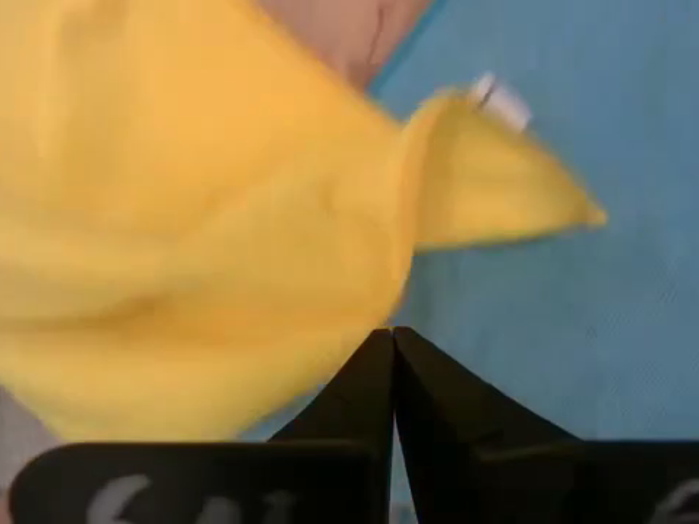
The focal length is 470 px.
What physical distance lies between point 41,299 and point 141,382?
0.181ft

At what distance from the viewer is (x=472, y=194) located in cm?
17.3

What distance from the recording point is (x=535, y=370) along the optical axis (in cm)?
16.7

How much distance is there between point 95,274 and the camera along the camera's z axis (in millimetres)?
174

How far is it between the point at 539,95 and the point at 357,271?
0.333ft

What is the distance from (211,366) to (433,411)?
0.109 meters

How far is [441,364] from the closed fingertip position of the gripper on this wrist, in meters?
0.027

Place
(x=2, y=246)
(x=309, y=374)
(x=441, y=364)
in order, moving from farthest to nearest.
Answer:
1. (x=2, y=246)
2. (x=309, y=374)
3. (x=441, y=364)

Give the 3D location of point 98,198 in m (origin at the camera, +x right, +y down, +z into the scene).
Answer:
(-0.106, -0.027, 0.197)

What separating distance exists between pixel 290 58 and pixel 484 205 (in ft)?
0.319

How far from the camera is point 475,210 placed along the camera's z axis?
0.174 metres

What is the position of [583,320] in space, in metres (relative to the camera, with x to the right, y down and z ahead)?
(0.084, 0.021, 0.170)

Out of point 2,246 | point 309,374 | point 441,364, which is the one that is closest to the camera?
point 441,364

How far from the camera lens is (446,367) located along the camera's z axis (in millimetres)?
82

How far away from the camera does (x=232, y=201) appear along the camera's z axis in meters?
0.186

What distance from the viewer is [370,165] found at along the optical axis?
17.1cm

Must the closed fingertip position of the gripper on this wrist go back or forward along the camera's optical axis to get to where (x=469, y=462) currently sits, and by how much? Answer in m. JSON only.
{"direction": "back", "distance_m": 0.053}

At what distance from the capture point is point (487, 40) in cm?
19.3

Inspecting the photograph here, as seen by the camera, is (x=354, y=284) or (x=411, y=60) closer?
(x=354, y=284)

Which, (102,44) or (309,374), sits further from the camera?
(102,44)

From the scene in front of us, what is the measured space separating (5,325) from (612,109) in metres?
0.250

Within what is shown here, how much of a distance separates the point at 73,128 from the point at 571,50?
20.7cm

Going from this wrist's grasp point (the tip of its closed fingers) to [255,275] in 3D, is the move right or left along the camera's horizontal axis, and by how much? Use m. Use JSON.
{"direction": "left", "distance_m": 0.043}

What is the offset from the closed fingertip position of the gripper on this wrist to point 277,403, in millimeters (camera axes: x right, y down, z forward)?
(-34, 28, 51)

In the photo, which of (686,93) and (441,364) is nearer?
(441,364)

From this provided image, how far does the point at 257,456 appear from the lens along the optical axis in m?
0.035

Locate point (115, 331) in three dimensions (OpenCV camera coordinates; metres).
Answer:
(-0.088, 0.026, 0.176)
